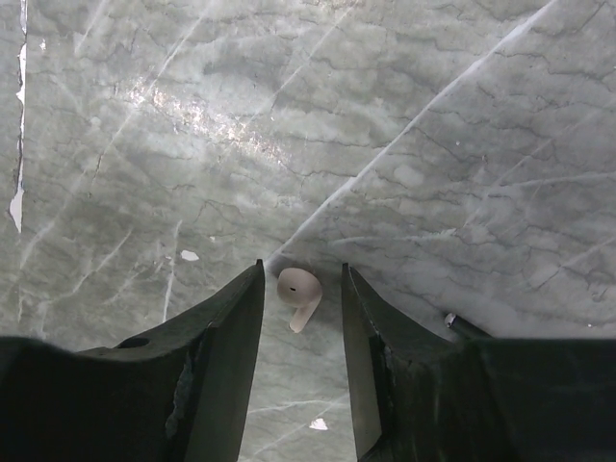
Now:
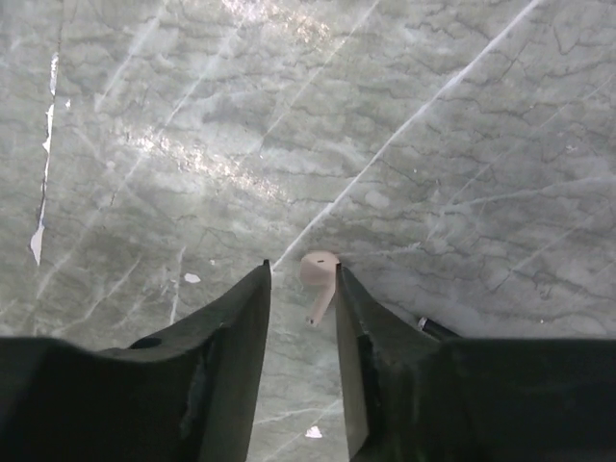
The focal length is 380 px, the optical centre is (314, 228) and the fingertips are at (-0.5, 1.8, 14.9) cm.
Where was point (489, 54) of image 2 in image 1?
out of view
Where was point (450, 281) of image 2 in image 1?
[487, 275]
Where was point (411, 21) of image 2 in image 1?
out of view
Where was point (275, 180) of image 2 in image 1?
[288, 147]
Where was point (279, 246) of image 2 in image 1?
[289, 225]
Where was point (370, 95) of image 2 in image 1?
[409, 46]
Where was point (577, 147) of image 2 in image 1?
out of view
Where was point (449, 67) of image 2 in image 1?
[516, 12]
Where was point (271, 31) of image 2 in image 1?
out of view
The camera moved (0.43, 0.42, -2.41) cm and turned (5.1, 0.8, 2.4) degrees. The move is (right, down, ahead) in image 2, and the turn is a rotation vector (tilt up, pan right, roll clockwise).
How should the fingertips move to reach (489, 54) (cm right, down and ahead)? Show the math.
Same point in image 1: out of view, so can't triangulate
Depth by eye: about 13.4 cm
Right of the camera = (x - centre x) * depth / focal length = (489 - 314) * 13.4 / 380 = 6.2 cm
Down from the camera = (y - centre y) * depth / focal length = (54 - 228) * 13.4 / 380 = -6.1 cm
From the fingertips = (right, down, depth) - fingertips = (6.2, -6.1, 13.4) - (-0.5, 1.8, 14.9) = (6.7, -7.9, -1.5) cm
Between the fingers? no
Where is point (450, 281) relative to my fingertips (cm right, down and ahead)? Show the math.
Same point in image 1: (487, 275)
Lens distortion: small
Corrected for the turn = (487, 275) rotated by (-5.1, -0.8, -2.4) degrees = (486, 302)
Parallax in x = 486 - 450 = 36 px
Pixels from centre = 486 - 314 = 172 px
Depth = (focal length * move right - pixels from centre * move ahead) / parallax = (380 * 0.43 - 172 * (-2.41)) / 36 = (163.4 - (-414.52)) / 36 = 577.92 / 36 = 16.1 cm
Right of the camera = (x - centre x) * depth / focal length = (450 - 314) * 16.1 / 380 = 5.8 cm
Down from the camera = (y - centre y) * depth / focal length = (281 - 228) * 16.1 / 380 = 2.2 cm
From the fingertips = (right, down, depth) - fingertips = (5.8, 2.2, 16.1) - (-0.5, 1.8, 14.9) = (6.3, 0.4, 1.2) cm
Between the fingers? no
